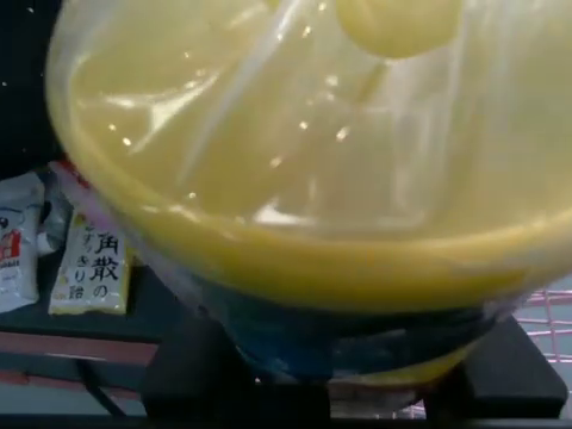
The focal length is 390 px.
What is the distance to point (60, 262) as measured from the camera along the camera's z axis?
0.585m

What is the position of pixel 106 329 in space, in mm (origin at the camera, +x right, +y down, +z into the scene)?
(-225, 145, 498)

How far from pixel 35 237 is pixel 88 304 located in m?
0.162

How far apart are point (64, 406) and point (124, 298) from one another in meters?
0.779

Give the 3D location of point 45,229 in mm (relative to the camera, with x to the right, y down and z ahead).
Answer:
(-361, 22, 598)

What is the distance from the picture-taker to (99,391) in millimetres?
975

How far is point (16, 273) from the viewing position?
57.3 cm

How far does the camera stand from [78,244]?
55.2 cm

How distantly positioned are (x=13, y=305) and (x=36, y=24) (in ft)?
1.254

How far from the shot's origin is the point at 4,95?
0.564 meters

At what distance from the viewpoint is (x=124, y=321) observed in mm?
495

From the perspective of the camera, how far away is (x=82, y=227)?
1.857 ft

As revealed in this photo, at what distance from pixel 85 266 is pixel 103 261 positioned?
0.028 m

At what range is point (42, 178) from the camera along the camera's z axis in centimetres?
62.3

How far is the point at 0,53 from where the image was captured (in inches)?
19.28

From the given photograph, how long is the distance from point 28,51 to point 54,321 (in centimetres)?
34.7

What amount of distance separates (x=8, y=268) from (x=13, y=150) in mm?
232

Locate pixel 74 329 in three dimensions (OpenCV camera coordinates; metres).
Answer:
(-0.276, 0.150, 0.518)
